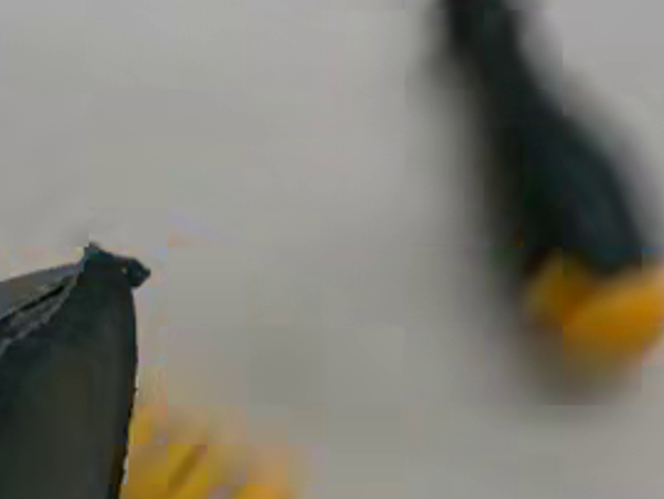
How far off is the spot at pixel (x=603, y=369) from whoever took this picture?
A: 6.7 inches
B: 3.1 inches
=> A
What distance is the spot at pixel (x=104, y=411) from the camera at?
A: 1.9 inches
B: 3.4 inches
=> B
Guess how far the spot at pixel (x=633, y=381) is from the lens.
A: 3.1 inches
B: 13.8 inches
C: 1.5 inches
D: 6.5 inches
=> D
